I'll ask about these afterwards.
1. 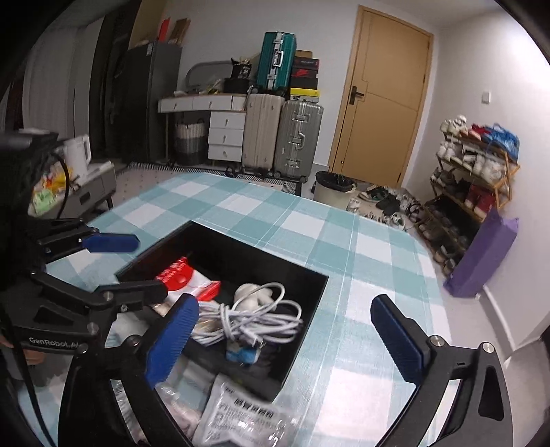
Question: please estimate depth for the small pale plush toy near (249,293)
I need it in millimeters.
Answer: 210

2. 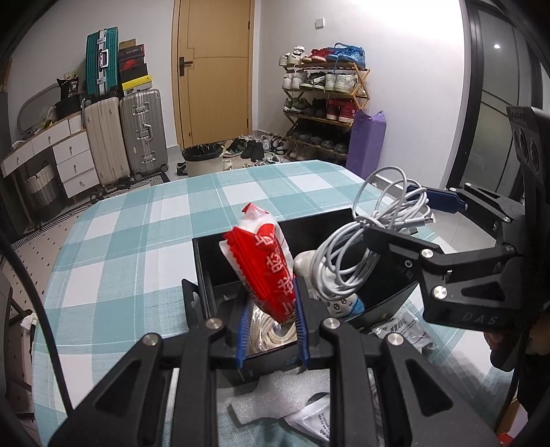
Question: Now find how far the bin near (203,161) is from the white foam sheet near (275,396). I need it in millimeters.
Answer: 1143

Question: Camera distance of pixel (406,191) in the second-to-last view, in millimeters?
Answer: 2177

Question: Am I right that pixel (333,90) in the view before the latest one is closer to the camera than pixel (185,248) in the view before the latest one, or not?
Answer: No

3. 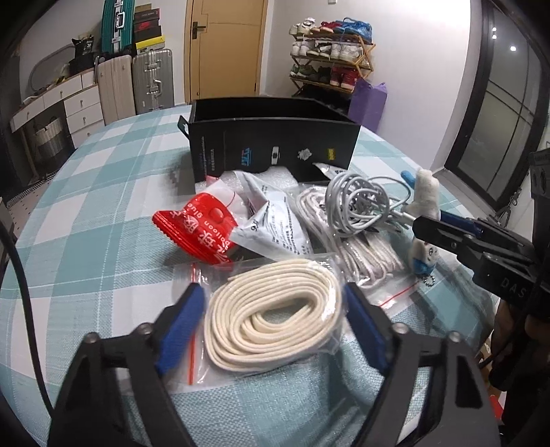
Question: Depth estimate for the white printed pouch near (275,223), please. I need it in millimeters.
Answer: 133

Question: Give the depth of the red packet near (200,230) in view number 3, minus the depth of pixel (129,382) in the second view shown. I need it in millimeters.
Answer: 81

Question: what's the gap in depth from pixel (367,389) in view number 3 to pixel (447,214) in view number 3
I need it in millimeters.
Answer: 58

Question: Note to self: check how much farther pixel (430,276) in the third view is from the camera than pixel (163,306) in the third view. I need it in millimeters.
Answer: 37

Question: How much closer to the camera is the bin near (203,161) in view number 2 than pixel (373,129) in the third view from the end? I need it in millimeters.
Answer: 881

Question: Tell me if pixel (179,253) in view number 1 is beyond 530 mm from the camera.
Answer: No

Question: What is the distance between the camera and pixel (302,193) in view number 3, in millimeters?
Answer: 171

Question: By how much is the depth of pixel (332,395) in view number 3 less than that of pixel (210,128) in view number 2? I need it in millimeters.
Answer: 2061

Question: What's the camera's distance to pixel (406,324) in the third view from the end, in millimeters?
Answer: 78

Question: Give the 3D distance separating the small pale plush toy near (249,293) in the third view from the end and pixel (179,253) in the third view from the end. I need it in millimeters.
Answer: 103

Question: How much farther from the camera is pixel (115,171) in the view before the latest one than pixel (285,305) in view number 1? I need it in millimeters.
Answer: 1122

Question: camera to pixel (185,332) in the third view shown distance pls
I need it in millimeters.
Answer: 82

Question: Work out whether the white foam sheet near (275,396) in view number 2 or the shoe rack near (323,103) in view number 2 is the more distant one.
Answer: shoe rack

